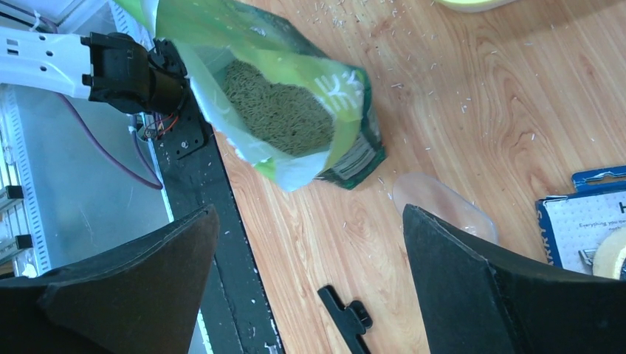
Suppose a hand passes sideways just in front of the lens, blocking the tape roll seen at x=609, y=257 earlier than the black clip. From which side, right or left, did it enter?
[A] left
[B] right
B
Pulling the tape roll to centre it in the picture: is the leading edge its right or left side?
[A] left
[B] right
A
